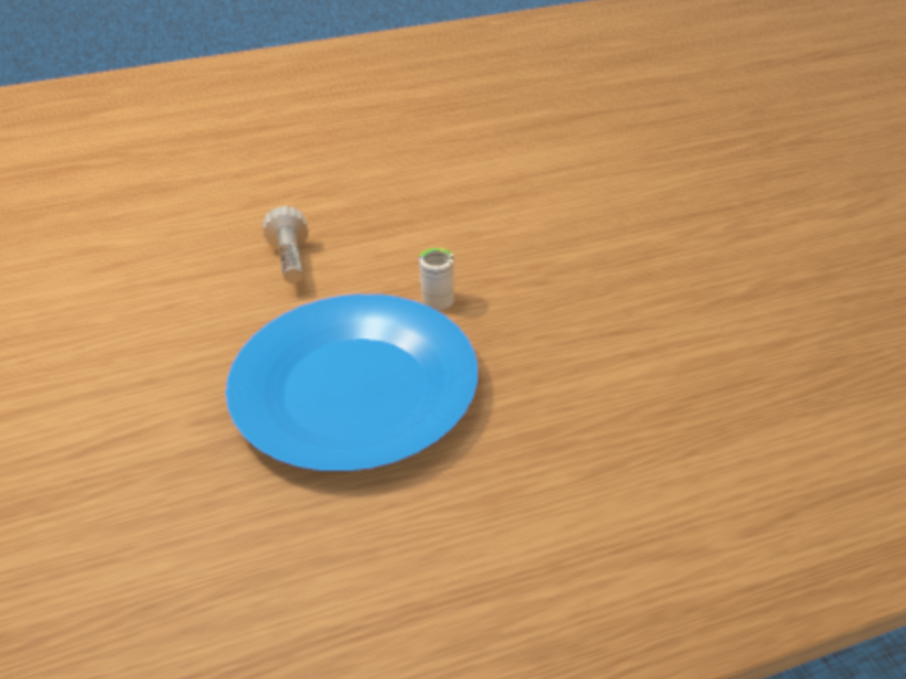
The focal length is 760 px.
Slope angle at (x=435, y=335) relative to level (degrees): 22 deg
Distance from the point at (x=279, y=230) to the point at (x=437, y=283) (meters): 0.196 m
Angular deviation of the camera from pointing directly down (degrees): 48 deg
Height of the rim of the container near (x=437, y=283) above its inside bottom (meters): 0.045 m
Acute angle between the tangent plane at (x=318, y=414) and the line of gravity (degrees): 90 deg
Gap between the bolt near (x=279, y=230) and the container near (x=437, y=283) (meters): 0.119 m
